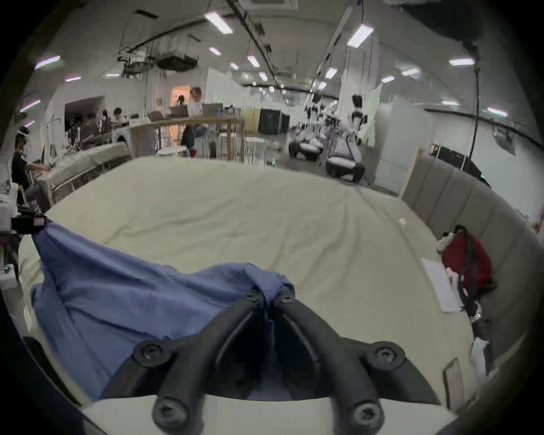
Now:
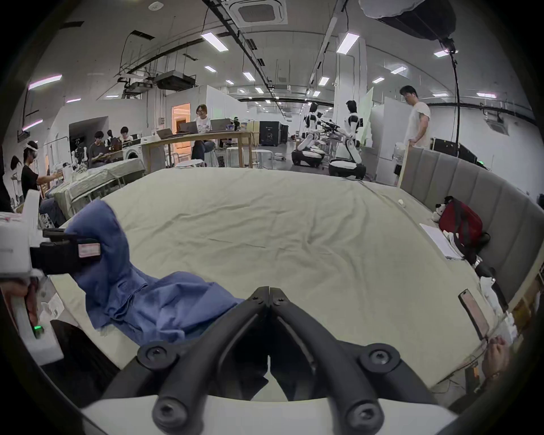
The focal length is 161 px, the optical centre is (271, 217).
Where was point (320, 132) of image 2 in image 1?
[321, 125]
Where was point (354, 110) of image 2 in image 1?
[359, 106]
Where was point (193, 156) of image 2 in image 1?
[183, 141]
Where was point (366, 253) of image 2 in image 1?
[341, 317]
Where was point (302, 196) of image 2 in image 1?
[276, 207]
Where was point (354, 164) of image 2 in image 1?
[353, 163]
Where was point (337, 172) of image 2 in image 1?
[334, 170]
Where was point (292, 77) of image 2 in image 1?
[299, 66]
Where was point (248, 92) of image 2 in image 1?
[252, 77]
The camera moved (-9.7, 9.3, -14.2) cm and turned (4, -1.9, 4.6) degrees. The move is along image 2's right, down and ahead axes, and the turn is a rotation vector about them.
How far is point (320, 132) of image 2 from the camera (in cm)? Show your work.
In image 1: (321, 125)
Lens distortion: too large to triangulate
Depth ~ 316.6 cm
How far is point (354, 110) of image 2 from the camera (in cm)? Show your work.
In image 1: (359, 106)
Lens distortion: too large to triangulate
Depth ~ 223.8 cm
